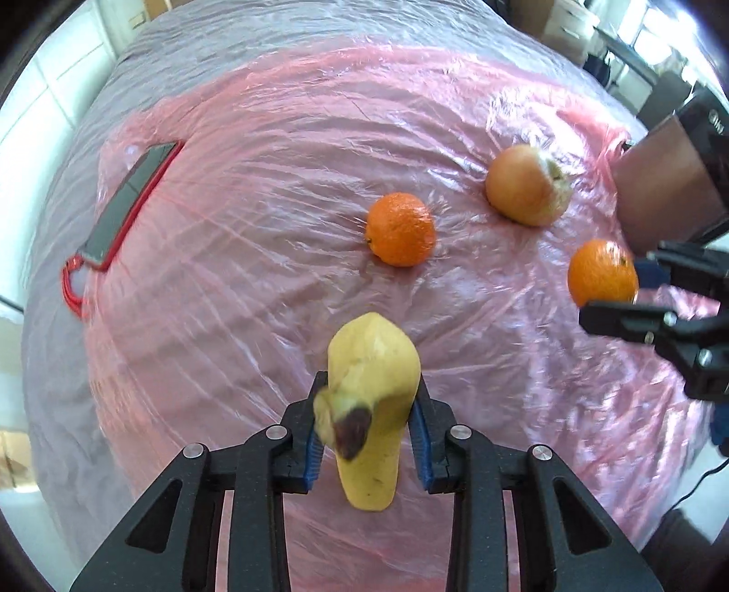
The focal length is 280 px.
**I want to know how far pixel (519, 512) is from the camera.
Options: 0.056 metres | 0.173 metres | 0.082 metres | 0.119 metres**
0.056 metres

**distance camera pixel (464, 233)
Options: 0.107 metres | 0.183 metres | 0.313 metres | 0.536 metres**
0.183 metres

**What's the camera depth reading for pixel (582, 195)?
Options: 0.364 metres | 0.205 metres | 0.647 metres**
0.205 metres

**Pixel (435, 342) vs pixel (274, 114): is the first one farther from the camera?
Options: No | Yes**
No

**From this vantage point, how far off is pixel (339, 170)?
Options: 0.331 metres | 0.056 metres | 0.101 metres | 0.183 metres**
0.183 metres

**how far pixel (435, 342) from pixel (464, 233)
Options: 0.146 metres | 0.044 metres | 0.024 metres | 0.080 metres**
0.080 metres

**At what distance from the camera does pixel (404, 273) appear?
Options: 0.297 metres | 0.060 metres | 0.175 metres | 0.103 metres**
0.175 metres

